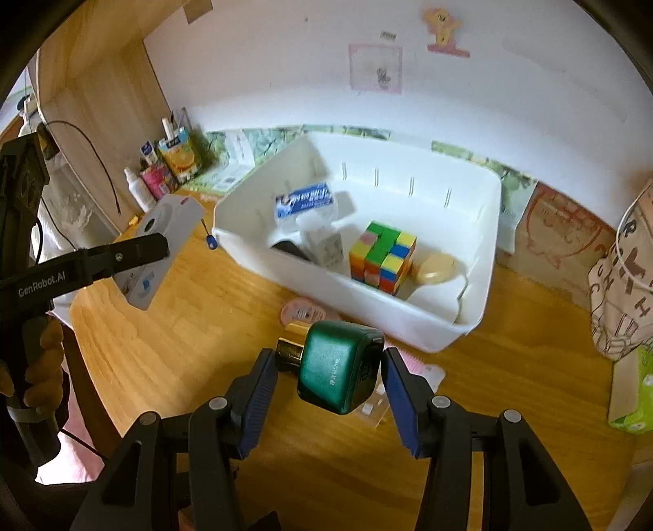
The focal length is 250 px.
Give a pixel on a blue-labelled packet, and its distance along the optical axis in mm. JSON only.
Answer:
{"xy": [304, 200], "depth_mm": 332}

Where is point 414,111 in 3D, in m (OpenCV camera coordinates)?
(0.108, -0.227, 0.251)

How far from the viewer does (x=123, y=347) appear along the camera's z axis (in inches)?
11.35

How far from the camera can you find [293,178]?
14.78 inches

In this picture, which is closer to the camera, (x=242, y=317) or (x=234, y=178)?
(x=242, y=317)

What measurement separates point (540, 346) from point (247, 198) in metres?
0.416

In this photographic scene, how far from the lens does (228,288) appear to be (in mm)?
315

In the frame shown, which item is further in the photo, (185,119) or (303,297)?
(185,119)

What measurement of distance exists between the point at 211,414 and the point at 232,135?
0.547 m

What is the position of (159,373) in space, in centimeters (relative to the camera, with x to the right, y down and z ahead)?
(-22.3, 11.0, 26.0)

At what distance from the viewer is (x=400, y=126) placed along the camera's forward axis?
28.1 centimetres

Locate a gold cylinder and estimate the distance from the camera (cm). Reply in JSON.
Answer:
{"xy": [288, 353], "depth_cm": 10.4}

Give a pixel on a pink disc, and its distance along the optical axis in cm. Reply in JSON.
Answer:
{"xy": [302, 313], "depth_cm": 26.2}

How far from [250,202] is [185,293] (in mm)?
161

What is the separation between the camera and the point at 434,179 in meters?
0.313

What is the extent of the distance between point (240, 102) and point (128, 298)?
41.8cm

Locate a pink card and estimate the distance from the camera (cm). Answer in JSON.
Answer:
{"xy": [420, 368], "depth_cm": 20.7}

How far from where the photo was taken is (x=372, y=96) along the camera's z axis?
0.260m

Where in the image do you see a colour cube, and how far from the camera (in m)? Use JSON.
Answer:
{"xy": [384, 257], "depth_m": 0.239}

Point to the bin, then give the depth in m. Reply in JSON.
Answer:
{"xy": [367, 311], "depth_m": 0.220}

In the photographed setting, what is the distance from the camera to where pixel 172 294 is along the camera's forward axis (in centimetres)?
32.7

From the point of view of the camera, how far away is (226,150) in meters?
0.485
